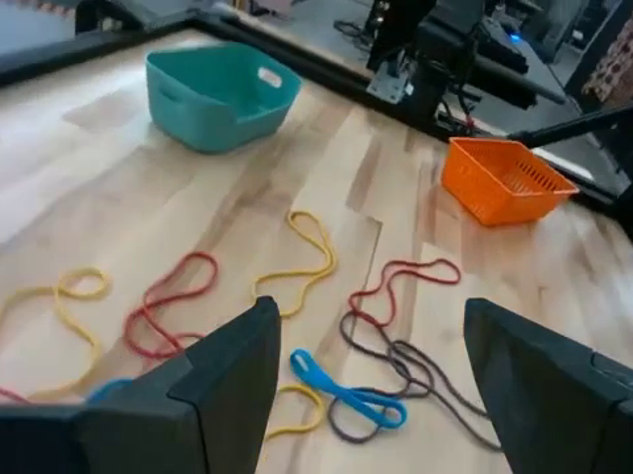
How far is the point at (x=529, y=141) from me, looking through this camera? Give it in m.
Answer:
0.62m
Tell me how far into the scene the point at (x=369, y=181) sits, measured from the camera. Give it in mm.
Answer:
484mm
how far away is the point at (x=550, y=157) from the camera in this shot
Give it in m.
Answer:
0.73m
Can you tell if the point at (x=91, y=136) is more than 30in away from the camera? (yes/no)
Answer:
No
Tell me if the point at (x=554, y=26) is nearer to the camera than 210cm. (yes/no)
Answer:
No
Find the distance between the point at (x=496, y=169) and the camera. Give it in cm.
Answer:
59cm
